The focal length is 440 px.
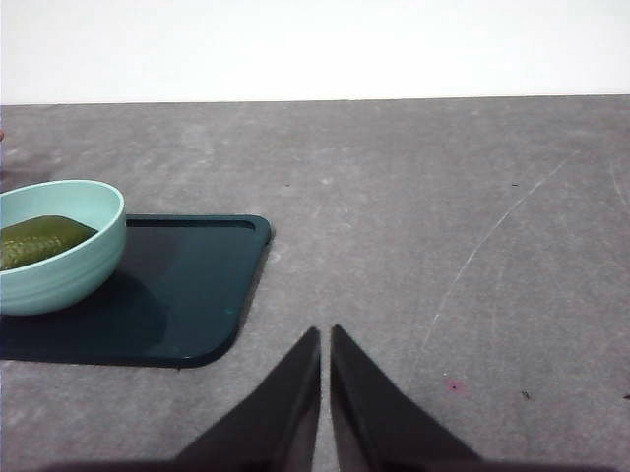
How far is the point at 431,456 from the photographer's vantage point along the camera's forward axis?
0.066 m

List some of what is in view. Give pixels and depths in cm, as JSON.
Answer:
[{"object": "avocado", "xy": [38, 240], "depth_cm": 28.9}]

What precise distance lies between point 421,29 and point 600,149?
28.6 centimetres

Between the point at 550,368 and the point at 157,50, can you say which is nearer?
the point at 550,368

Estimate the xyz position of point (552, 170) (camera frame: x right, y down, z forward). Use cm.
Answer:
(23.2, -6.5, 45.0)

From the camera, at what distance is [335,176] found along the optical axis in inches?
18.29

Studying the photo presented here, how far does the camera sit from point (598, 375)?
24.6 centimetres

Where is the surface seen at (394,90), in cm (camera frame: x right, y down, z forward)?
(10.7, -21.5, 66.5)

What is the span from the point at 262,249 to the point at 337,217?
79 mm

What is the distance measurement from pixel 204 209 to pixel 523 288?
0.918 feet

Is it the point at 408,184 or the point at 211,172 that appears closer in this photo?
the point at 408,184

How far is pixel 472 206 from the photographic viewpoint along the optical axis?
1.314 ft

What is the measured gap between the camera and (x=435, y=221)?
0.383 meters

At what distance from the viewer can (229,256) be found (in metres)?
0.350

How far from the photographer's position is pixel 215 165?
1.650 feet

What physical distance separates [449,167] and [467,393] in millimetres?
283

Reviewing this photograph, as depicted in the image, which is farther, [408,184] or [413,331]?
[408,184]

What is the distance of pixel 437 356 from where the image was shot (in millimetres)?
262
